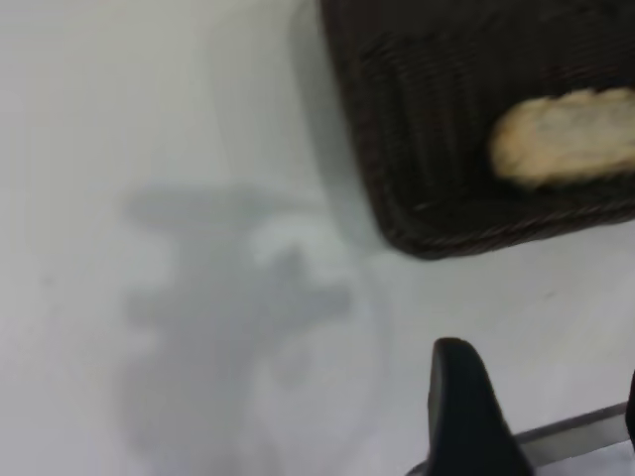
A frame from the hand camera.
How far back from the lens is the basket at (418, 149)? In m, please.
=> 0.451 m
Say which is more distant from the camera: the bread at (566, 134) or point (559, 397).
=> point (559, 397)
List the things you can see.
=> dark basket, bread-like item, white surface, gripper finger
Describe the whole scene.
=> A dark woven basket holding a pale tan, bread-like item sits at the upper right of a glossy white surface. A soft grey shadow or reflection falls across the surface to the left. A black gripper finger reaches in from the bottom edge, and the view is slightly blurry.
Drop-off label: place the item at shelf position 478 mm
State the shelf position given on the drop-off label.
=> 478 mm
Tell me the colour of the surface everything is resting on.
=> The surface is white.
